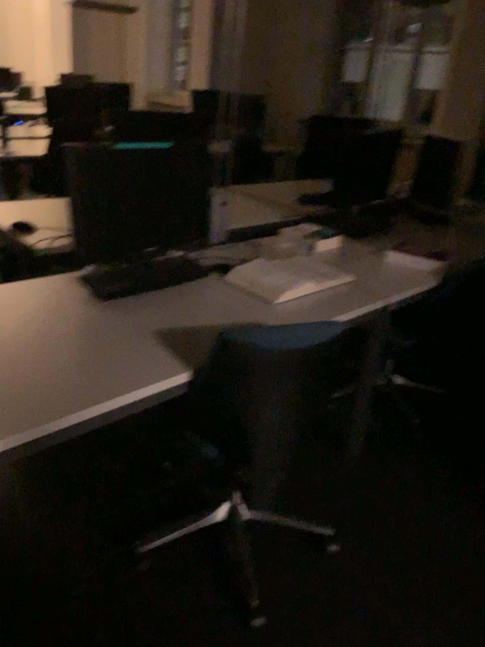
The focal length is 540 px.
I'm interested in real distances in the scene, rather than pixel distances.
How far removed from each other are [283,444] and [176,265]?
2.47 ft

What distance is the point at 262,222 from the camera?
232 centimetres

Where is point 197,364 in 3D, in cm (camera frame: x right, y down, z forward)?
(-11, 12, 137)

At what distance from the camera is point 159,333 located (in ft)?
4.85

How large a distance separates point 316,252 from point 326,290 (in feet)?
1.21

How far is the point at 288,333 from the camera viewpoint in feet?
4.20

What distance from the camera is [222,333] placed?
4.47 feet

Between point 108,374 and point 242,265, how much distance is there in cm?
84

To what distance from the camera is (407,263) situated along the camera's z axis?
2176 millimetres

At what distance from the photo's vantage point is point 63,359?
4.31 feet

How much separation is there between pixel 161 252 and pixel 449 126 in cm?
186

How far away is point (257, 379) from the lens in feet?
4.39

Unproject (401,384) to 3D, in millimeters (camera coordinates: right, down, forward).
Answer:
(809, 342, 2734)

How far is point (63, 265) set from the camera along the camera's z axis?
2.21 meters

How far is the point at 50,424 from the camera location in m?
1.11

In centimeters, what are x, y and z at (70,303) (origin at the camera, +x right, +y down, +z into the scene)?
(-51, -4, 161)
